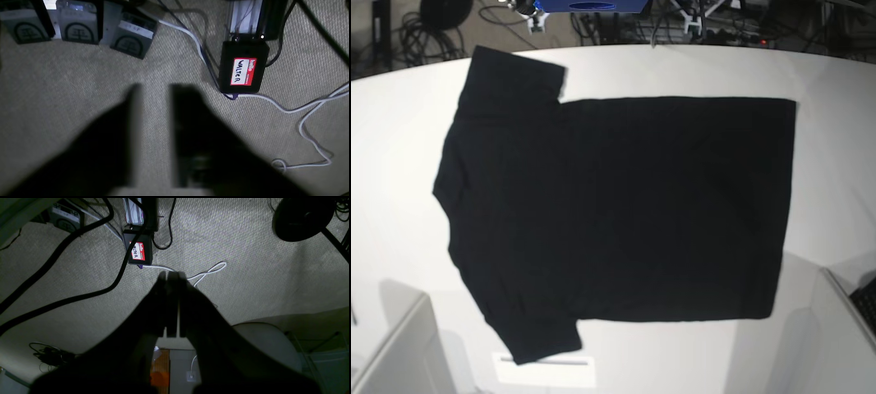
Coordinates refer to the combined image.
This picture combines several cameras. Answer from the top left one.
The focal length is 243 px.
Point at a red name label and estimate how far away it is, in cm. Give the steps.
Location: (244, 71)
Edges: (241, 85), (245, 57)
Span in pixels = √((245 - 241)² + (85 - 57)²) = 28 px
True span ≈ 6.9 cm
Distance = focal length × true span / span in pixels = 243 × 6.9 / 28 = 59.9 cm
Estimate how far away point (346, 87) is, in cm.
67.7
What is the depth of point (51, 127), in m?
0.762
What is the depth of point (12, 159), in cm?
86.1
